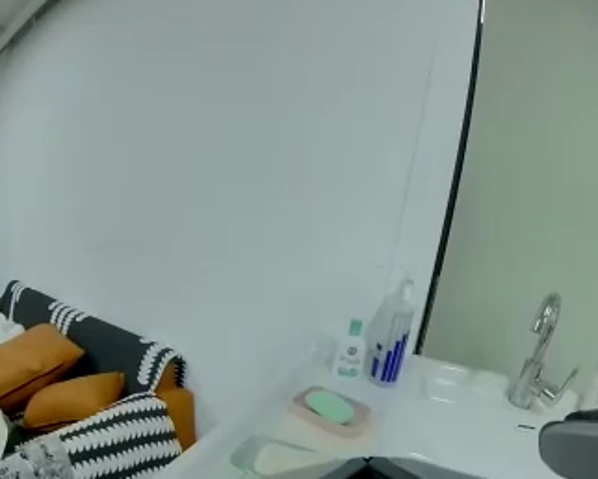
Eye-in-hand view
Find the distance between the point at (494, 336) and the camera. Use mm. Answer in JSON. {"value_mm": 624}
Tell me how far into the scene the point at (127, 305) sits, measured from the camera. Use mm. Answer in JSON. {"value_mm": 944}
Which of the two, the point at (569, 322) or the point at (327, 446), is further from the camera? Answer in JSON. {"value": "point at (569, 322)"}
